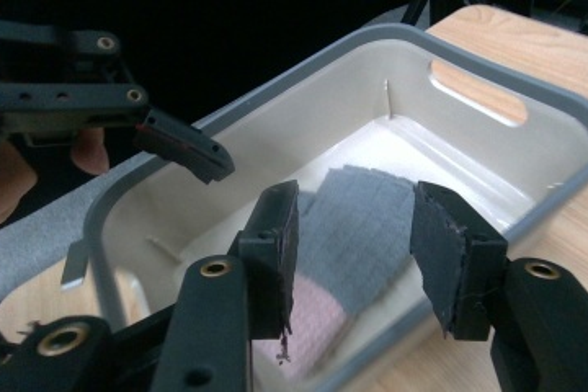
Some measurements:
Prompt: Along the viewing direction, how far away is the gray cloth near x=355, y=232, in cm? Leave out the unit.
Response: 25.0

